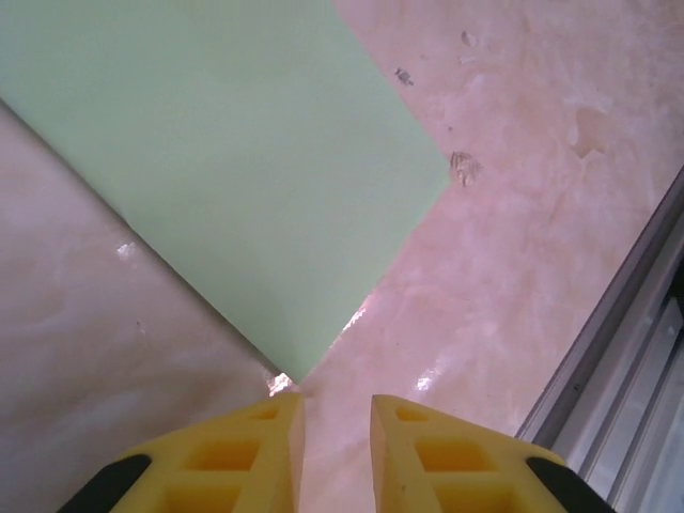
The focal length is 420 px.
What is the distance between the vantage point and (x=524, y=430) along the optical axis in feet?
0.576

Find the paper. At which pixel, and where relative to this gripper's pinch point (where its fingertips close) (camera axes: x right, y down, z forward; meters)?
(235, 160), offset (-0.028, -0.061, 0.020)

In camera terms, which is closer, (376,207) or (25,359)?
(25,359)

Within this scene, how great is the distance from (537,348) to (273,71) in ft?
0.510

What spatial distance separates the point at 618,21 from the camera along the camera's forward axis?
0.257m

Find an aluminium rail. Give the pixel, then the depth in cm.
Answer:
(620,353), 23.0 cm

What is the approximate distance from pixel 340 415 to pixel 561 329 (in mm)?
127

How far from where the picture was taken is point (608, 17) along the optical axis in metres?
0.250

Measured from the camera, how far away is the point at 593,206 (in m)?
0.222

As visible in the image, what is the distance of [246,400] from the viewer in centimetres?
11.1

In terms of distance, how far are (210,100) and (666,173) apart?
0.310 m

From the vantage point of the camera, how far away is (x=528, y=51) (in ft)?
0.651

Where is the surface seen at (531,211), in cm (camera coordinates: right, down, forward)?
(8.9, -2.2, 18.9)

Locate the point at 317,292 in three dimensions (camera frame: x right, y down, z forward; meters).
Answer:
(-0.005, 0.010, 0.125)

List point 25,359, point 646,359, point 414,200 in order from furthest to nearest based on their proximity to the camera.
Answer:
point 646,359
point 414,200
point 25,359

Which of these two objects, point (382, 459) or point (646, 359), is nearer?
point (382, 459)

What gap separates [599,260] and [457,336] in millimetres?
117

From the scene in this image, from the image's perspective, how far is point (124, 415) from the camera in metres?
0.095

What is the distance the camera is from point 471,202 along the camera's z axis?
0.546 ft
